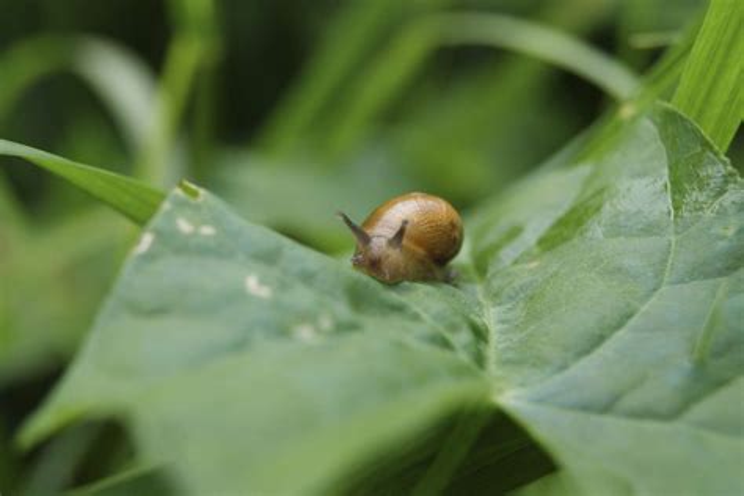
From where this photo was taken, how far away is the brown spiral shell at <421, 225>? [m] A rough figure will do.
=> approximately 0.21 m
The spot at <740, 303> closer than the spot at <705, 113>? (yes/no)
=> yes
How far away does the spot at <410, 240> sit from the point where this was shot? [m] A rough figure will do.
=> approximately 0.21 m
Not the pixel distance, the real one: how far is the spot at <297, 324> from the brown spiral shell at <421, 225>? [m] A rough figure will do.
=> approximately 0.06 m
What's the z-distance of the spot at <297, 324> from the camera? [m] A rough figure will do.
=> approximately 0.15 m
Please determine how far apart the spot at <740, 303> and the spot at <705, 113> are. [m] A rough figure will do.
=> approximately 0.03 m
